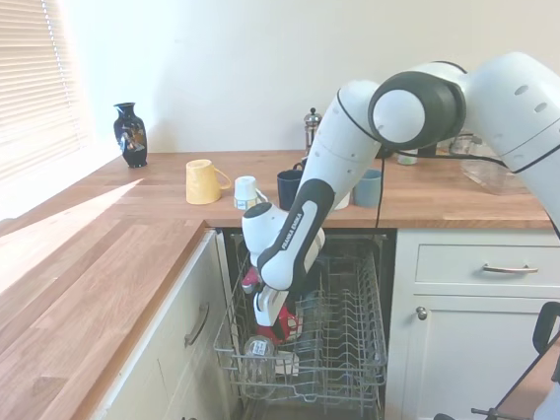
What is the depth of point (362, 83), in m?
0.622
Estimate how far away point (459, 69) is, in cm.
58.3
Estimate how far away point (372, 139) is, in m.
0.633
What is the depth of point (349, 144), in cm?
63.7
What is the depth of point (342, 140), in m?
0.638
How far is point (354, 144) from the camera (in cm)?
63.5
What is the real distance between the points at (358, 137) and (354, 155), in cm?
3.2
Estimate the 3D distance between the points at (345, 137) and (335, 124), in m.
0.027
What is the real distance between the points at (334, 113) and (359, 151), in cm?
7.3
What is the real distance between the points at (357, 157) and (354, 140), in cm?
3.2
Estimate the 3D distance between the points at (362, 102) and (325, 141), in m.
0.090
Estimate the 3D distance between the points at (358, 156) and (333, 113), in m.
0.081
